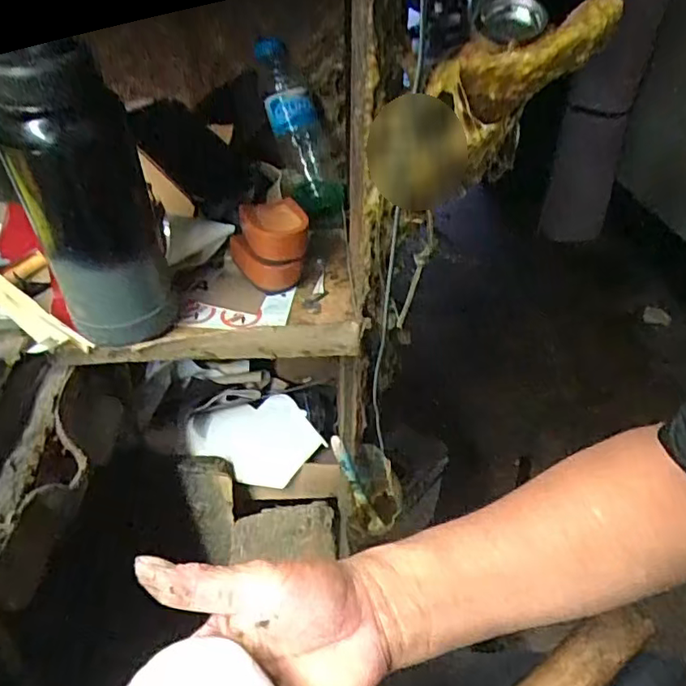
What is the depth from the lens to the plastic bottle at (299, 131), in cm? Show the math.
Edges: (276, 38), (324, 225)
True size parallel to the image plane ≈ 22.0 cm
Apparent size = √((324 − 276)² + (225 − 38)²) = 193 px
Focal length ≈ 590 px
Depth = focal length × true size / apparent size = 590 × 22.0 / 193 = 67.3 cm
